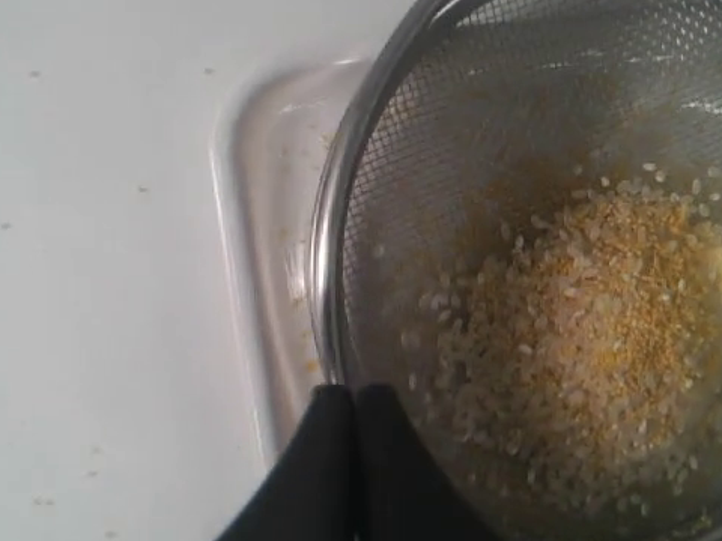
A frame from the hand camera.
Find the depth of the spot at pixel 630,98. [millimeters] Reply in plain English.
From the lens, the spot at pixel 630,98 is about 221mm away.
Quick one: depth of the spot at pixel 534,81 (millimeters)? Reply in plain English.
Relative to the camera, the spot at pixel 534,81 sits at a depth of 213mm.
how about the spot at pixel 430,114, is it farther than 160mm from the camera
Yes
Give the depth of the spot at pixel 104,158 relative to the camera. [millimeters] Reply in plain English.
The photo places the spot at pixel 104,158 at a depth of 218mm.
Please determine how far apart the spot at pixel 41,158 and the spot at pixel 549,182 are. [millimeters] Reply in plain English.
The distance separating the spot at pixel 41,158 and the spot at pixel 549,182 is roughly 150mm.
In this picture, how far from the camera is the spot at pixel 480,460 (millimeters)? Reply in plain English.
From where the picture was taken, the spot at pixel 480,460 is about 222mm away.
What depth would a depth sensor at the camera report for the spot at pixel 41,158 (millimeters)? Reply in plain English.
The photo places the spot at pixel 41,158 at a depth of 213mm.
